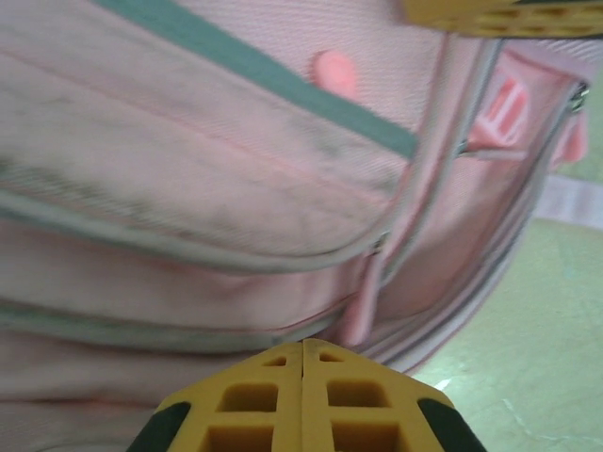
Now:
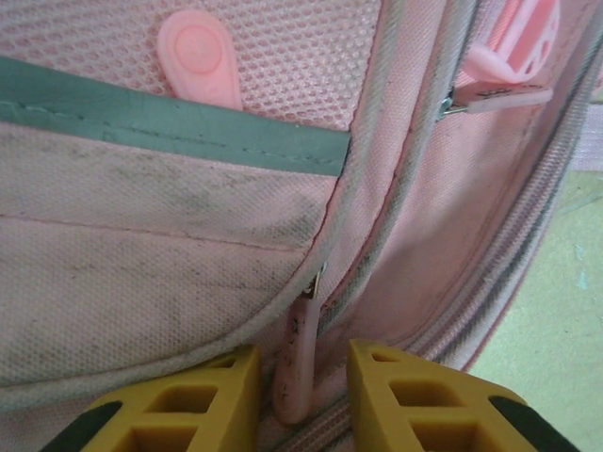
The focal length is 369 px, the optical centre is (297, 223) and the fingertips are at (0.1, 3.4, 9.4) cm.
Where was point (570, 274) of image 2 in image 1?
[559, 267]
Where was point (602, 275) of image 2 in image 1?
[582, 270]
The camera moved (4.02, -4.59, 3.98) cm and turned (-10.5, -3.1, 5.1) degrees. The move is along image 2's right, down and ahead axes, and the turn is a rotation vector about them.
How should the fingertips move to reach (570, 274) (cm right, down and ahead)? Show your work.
Same point in image 1: (559, 267)
Lens distortion: small
Without the rotation = (559, 267) rotated by (10.5, 3.1, -5.1) degrees = (590, 174)
Shift in y = 174 − 274 = -100 px
Pixels from centre = 174 − 223 = -49 px
Depth = (focal length × move down − pixels from centre × move ahead) ÷ shift = (369 × (-4.59) − (-49) × 3.98) ÷ (-100) = (-1693.71 − (-195.02)) ÷ (-100) = -1498.69 ÷ (-100) = 15.0 cm
Right of the camera ≈ 11.3 cm
Down from the camera ≈ 2.1 cm
From the fingertips = (right, down, depth) − fingertips = (11.3, 2.1, 15.0) − (0.1, 3.4, 9.4) = (11.2, -1.3, 5.6) cm
Between the fingers? no
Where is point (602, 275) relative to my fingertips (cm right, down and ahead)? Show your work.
Same point in image 1: (582, 270)
Lens distortion: small
Without the rotation = (582, 270) rotated by (10.5, 3.1, -5.1) degrees = (615, 175)
Shift in y = 175 − 275 = -100 px
Pixels from centre = 175 − 223 = -48 px
Depth = (focal length × move down − pixels from centre × move ahead) ÷ shift = (369 × (-4.59) − (-48) × 3.98) ÷ (-100) = (-1693.71 − (-191.04)) ÷ (-100) = -1502.67 ÷ (-100) = 15.0 cm
Right of the camera ≈ 12.6 cm
Down from the camera ≈ 2.1 cm
From the fingertips = (right, down, depth) − fingertips = (12.6, 2.1, 15.0) − (0.1, 3.4, 9.4) = (12.5, -1.3, 5.6) cm
Between the fingers? no
